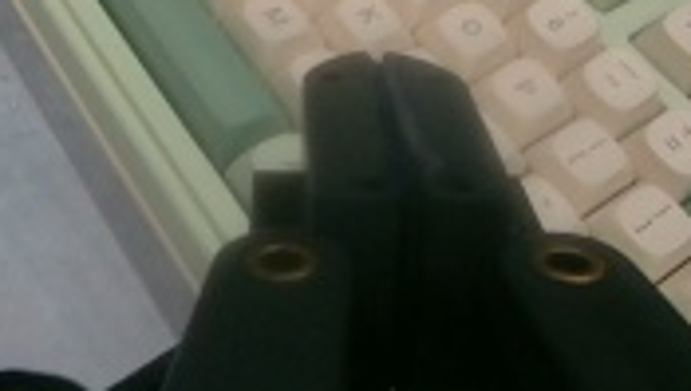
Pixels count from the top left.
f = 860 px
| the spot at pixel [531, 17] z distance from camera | 19.5 centimetres |
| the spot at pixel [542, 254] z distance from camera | 7.5 centimetres |
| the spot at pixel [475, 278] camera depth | 8.0 centimetres |
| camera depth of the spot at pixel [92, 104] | 18.5 centimetres |
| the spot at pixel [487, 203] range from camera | 8.0 centimetres |
